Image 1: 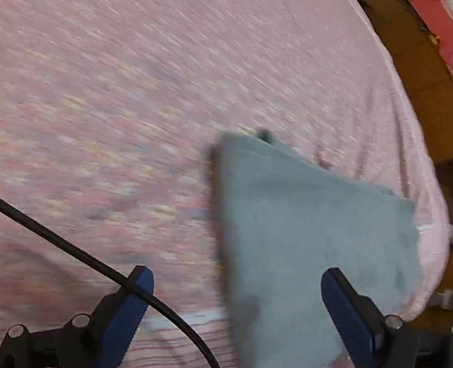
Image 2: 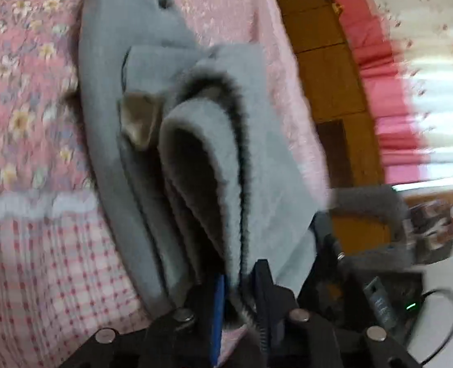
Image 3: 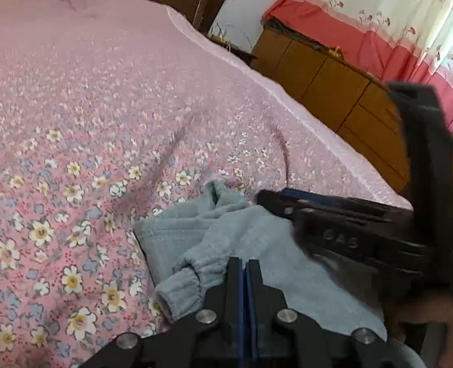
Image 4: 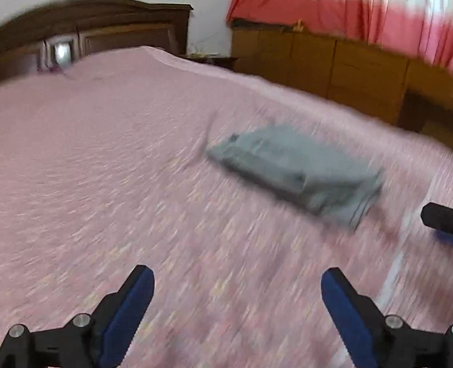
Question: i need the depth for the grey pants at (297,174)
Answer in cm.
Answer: 28.8

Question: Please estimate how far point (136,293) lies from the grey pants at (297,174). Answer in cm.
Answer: 23.9

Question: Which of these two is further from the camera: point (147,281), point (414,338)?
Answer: point (147,281)

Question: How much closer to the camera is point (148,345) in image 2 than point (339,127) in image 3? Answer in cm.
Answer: 154.7

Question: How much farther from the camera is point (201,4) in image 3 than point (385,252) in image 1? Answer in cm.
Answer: 125.5

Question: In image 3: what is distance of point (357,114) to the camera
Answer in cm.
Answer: 152.8

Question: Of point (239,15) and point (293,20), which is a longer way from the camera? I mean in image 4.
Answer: point (239,15)

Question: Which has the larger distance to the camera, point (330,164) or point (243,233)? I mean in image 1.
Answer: point (330,164)

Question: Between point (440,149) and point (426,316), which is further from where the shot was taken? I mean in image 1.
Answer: point (440,149)

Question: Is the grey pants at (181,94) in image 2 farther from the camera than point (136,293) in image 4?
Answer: Yes.

